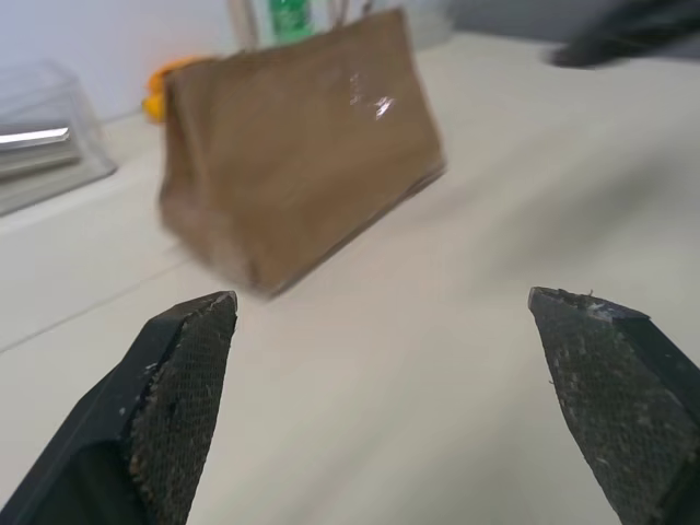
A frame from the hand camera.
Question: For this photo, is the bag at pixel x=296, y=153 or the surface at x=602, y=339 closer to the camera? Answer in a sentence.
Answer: Looking at the bag at pixel x=296, y=153 and the surface at x=602, y=339, what sits nearer the lens is the surface at x=602, y=339.

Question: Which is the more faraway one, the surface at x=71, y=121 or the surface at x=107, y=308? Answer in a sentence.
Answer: Looking at the surface at x=71, y=121 and the surface at x=107, y=308, the one further back is the surface at x=71, y=121.

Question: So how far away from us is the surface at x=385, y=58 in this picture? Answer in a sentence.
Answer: Relative to the camera, the surface at x=385, y=58 sits at a depth of 0.326 metres.

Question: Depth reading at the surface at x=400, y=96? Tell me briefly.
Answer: The depth at the surface at x=400, y=96 is 0.338 metres.

